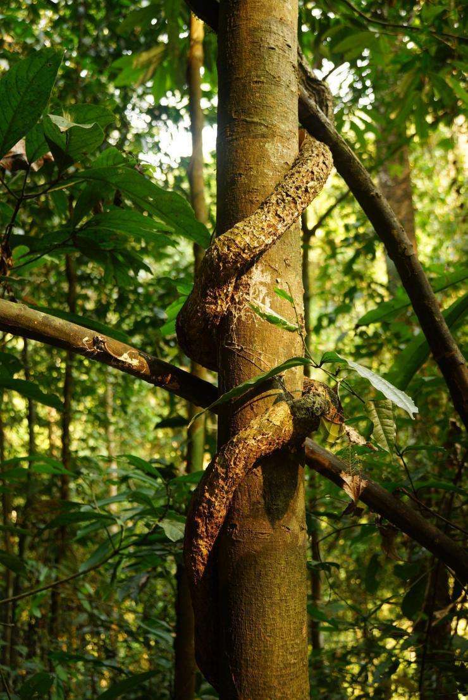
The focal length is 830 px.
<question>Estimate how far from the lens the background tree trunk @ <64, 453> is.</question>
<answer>roughly 3.60 m</answer>
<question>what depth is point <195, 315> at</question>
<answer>roughly 1.32 m</answer>
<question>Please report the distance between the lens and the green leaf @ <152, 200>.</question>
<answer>roughly 1.61 m</answer>
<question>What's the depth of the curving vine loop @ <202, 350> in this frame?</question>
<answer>roughly 1.38 m</answer>
